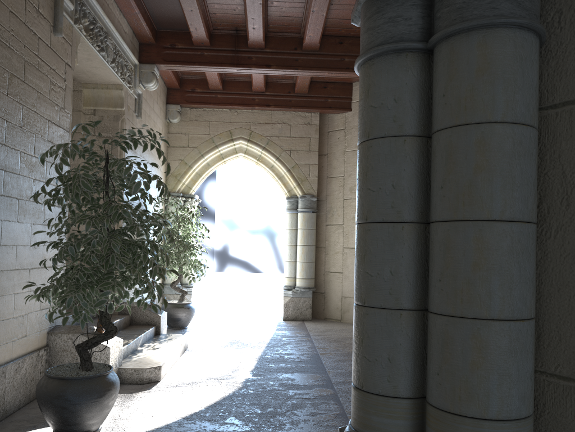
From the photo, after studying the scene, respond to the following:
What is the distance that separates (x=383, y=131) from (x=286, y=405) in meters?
2.23

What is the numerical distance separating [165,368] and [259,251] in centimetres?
512

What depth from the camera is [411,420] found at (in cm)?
131

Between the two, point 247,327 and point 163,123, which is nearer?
point 247,327

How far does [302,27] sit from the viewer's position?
17.2ft

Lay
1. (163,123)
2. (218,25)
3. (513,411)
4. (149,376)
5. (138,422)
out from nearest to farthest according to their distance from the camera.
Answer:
(513,411) → (138,422) → (149,376) → (218,25) → (163,123)

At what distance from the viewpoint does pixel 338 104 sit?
273 inches

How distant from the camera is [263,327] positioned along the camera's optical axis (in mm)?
6297

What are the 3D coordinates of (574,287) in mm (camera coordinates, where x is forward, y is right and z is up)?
(1214, 700, -117)

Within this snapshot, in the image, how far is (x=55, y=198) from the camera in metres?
2.76

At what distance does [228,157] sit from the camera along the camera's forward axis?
7.15 metres

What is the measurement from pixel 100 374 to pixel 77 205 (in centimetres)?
87

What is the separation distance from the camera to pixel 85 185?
7.69ft

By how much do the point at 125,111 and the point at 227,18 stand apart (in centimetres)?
142

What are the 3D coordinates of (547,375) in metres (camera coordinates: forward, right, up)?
(1.26, 0.66, -0.35)

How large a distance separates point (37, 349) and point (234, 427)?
141 centimetres

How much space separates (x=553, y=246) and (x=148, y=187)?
73.6 inches

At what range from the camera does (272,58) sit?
17.8 feet

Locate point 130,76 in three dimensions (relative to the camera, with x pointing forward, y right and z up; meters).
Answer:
(4.97, -1.57, 1.63)

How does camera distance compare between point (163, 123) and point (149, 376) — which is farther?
point (163, 123)

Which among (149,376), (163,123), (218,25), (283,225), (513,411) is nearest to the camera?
(513,411)

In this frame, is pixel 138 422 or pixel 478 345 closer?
pixel 478 345

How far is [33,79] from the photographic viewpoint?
119 inches
